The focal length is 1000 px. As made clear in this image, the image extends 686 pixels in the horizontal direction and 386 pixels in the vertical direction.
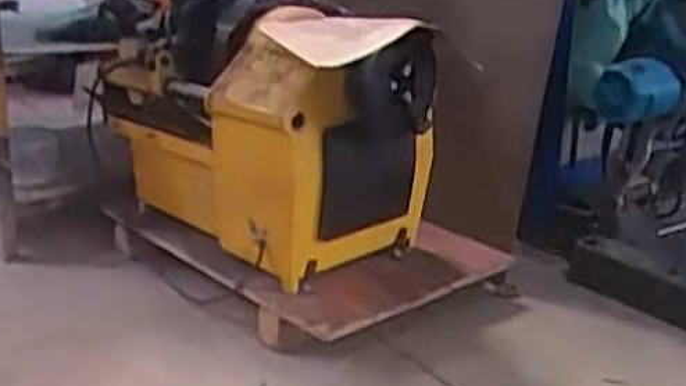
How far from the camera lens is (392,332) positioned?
5.312 ft

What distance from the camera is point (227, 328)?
63.49 inches

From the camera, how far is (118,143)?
5.983 ft

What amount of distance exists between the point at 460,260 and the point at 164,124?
0.548m

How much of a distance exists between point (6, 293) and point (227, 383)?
0.433m

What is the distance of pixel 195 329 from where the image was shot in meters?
1.623

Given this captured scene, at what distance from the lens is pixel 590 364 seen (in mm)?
1564

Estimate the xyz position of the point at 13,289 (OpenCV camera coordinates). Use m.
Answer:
(-0.553, 0.162, 1.701)

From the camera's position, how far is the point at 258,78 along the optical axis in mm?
1499

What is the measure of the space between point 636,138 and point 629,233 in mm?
189

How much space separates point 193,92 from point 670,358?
85.6cm

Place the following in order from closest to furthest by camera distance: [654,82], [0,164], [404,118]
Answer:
[404,118] < [654,82] < [0,164]

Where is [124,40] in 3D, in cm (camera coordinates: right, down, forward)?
(-37.0, -25.8, 170.0)

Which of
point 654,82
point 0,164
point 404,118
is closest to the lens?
point 404,118

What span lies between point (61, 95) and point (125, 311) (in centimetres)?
107.4

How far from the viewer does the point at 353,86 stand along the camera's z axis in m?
1.512

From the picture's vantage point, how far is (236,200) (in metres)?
1.556

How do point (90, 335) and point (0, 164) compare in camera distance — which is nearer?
point (90, 335)

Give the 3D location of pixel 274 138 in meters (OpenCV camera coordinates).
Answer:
(-0.099, -0.079, 1.451)

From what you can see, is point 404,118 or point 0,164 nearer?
point 404,118

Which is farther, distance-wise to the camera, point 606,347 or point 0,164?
point 0,164

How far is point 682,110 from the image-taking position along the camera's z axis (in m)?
1.807

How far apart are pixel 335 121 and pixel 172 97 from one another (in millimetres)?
275
